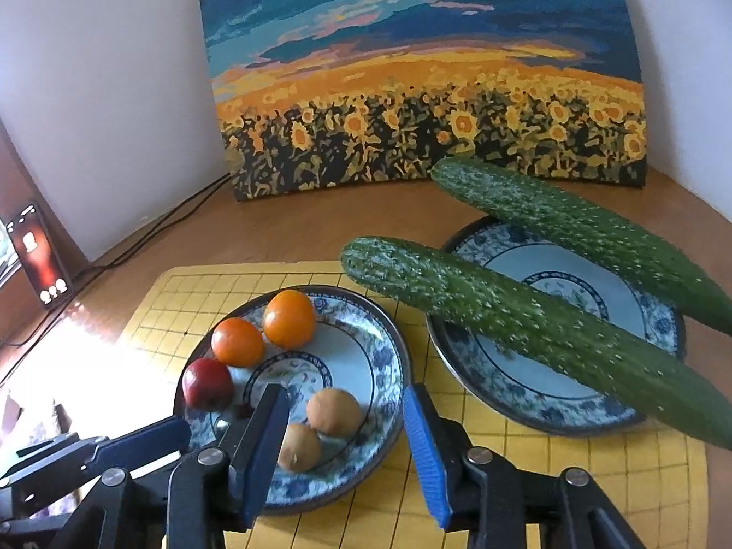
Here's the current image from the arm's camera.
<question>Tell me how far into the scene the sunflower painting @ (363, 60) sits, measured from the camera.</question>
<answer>10.8 inches</answer>
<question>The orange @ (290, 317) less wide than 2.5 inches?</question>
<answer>yes</answer>
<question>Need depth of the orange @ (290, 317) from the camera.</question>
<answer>7.5 inches</answer>
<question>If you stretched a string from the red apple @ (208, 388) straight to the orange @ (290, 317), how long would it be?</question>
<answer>2.5 inches</answer>
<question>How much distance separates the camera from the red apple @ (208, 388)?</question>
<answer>6.9 inches</answer>
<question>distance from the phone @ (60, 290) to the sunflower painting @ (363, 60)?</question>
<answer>20.4 inches</answer>
